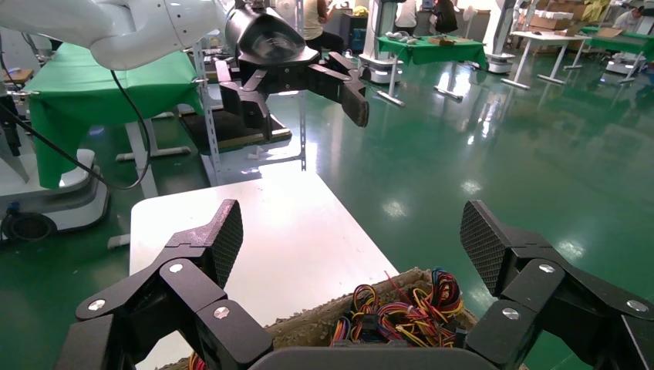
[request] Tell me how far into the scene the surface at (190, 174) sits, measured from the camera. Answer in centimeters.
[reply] 252 centimeters or so.
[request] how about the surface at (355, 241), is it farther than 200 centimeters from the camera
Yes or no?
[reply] No.
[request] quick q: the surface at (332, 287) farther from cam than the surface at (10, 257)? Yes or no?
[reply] No.
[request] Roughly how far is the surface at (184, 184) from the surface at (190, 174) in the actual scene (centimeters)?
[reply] They're about 14 centimeters apart.
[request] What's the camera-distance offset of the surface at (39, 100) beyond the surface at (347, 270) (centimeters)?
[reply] 38 centimeters.
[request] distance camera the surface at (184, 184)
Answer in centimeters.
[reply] It's roughly 240 centimeters from the lens.
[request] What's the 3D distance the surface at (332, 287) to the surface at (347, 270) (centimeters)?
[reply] My estimate is 7 centimeters.
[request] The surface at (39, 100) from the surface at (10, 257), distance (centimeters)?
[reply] Just about 111 centimeters.
